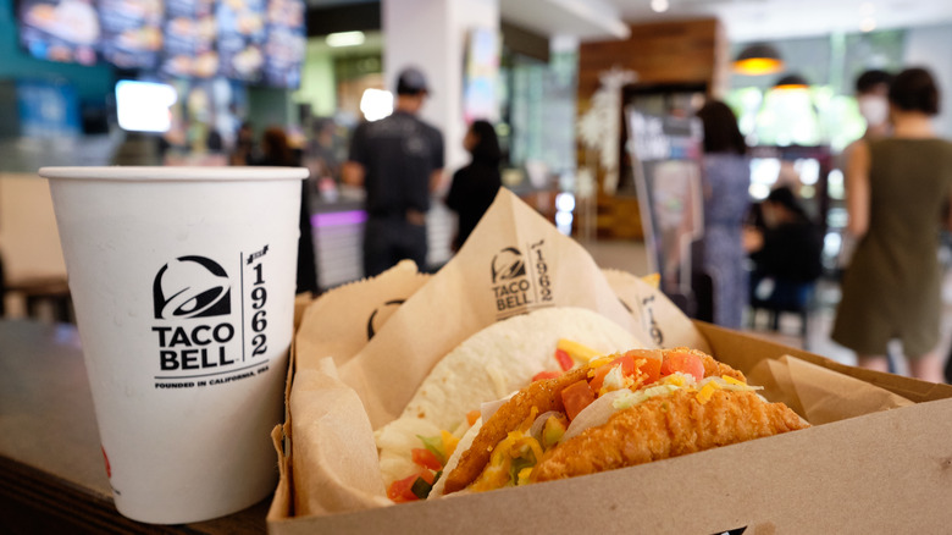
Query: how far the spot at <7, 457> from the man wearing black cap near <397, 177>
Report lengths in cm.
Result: 278.1 cm
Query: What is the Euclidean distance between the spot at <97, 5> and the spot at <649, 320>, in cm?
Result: 477.8 cm
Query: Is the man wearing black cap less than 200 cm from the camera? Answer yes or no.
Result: no
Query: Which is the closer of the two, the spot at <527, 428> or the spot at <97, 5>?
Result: the spot at <527, 428>
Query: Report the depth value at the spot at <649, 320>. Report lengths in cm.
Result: 115.4 cm
